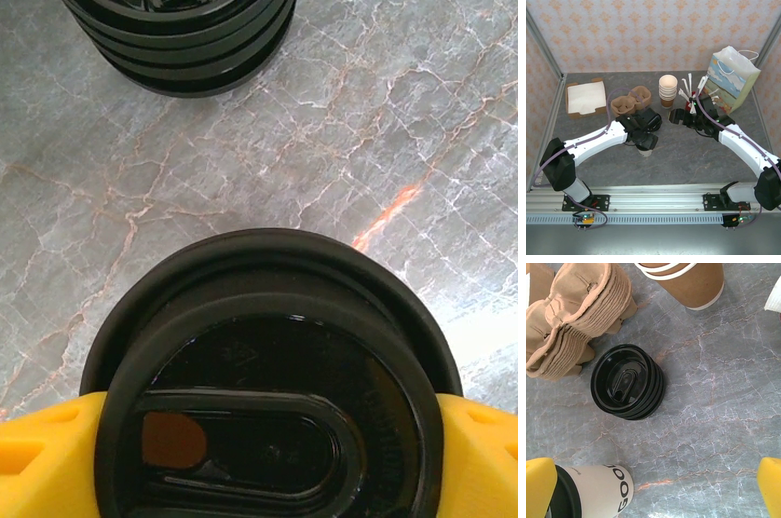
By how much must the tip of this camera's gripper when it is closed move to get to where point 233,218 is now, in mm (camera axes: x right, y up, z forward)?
(-15, 54, 109)

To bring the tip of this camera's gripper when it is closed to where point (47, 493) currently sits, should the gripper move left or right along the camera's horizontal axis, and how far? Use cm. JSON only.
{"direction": "left", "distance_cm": 3.5}

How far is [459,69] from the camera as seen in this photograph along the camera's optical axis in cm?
19.0

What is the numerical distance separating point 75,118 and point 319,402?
181 mm

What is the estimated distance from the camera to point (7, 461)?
72 mm

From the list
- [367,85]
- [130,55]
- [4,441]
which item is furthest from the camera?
[367,85]

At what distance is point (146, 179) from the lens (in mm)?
202

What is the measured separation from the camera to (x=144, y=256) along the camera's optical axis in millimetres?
206

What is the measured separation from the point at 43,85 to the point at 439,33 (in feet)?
0.604

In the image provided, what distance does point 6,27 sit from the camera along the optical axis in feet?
0.648

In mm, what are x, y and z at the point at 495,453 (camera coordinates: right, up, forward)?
(37, -31, 66)

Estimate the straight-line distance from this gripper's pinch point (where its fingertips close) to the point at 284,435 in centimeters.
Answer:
0.9

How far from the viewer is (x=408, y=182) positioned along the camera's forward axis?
19.6cm

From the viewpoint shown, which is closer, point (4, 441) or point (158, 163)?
point (4, 441)

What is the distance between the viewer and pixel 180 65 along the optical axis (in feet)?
0.499

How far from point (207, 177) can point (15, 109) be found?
9.7 centimetres

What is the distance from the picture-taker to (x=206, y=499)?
3.37 inches

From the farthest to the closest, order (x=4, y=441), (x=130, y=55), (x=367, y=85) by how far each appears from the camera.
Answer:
(x=367, y=85)
(x=130, y=55)
(x=4, y=441)

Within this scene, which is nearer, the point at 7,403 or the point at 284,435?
the point at 284,435

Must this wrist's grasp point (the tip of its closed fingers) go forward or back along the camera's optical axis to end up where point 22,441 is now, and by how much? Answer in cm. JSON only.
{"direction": "back", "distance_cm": 2.2}

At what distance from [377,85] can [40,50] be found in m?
0.157

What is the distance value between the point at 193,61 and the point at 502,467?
0.482ft

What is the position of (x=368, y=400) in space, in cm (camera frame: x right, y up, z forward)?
(2.1, -2.7, 8.1)

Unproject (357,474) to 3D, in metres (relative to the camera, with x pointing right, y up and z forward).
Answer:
(0.020, -0.043, 0.083)

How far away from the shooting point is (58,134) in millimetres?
202

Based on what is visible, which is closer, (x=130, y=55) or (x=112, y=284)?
(x=130, y=55)

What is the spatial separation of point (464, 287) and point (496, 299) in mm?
17
